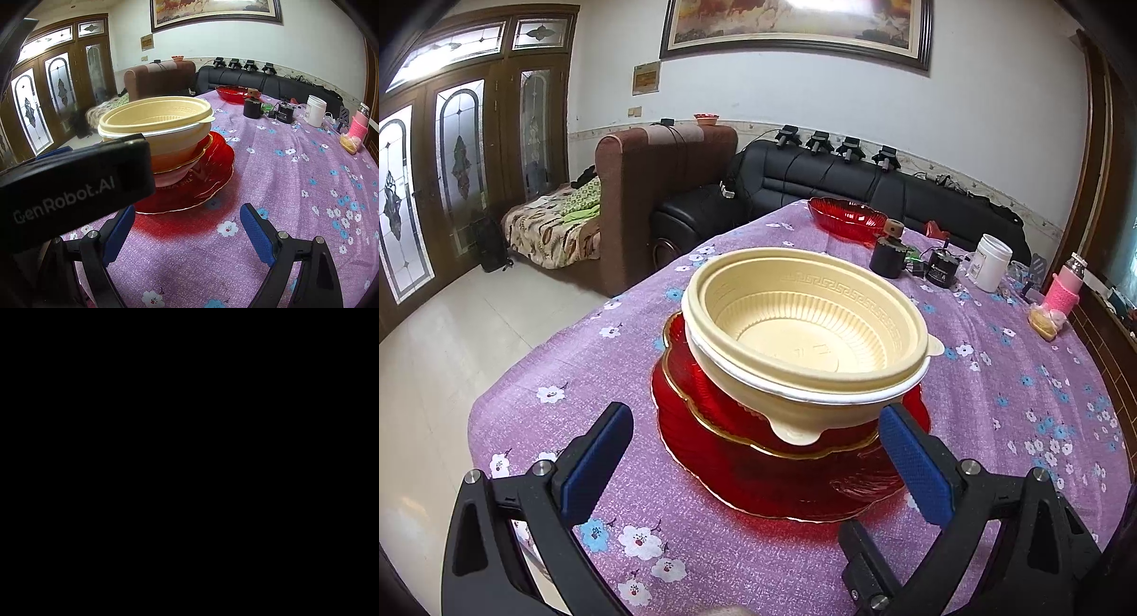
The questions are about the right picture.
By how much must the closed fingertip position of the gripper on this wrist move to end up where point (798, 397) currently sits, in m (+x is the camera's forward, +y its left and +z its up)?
(-0.021, -0.017, 0.004)

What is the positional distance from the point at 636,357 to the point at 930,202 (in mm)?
1590

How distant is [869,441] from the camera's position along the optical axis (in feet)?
0.458

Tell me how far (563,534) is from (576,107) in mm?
3534

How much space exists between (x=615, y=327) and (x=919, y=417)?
0.283 m

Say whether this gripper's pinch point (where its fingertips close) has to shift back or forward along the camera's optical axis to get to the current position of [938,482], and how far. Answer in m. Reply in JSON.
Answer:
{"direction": "back", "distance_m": 0.070}

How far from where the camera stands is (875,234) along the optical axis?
525mm

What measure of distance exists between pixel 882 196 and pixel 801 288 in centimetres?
140.8

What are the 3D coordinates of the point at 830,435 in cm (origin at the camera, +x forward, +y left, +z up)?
(13.7, -3.8, -6.0)

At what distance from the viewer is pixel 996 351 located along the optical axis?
1.058ft

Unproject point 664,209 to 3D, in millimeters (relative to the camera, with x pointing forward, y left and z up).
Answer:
(1310, 453, 535)

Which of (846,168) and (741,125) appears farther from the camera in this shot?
(741,125)

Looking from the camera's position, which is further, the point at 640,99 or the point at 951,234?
the point at 640,99

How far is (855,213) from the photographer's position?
2.143 ft

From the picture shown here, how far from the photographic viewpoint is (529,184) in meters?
2.027

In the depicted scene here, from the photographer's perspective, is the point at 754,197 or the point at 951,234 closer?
the point at 951,234

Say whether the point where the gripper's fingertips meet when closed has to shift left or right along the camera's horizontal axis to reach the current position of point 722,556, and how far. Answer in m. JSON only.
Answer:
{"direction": "left", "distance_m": 0.019}

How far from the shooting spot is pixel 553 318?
1372 mm

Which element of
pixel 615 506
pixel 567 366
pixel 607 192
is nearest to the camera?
pixel 615 506

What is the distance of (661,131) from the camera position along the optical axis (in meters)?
1.123

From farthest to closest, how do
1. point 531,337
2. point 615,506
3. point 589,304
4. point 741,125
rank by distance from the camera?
point 741,125 → point 589,304 → point 531,337 → point 615,506

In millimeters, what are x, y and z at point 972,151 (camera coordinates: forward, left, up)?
(1136, -1270, 988)

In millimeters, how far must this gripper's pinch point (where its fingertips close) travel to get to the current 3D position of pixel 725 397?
36

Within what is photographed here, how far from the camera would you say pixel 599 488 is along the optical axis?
0.069m

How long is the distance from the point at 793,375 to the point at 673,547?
0.129 m

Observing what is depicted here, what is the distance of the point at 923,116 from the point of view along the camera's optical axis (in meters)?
1.171

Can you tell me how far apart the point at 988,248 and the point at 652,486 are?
67.2cm
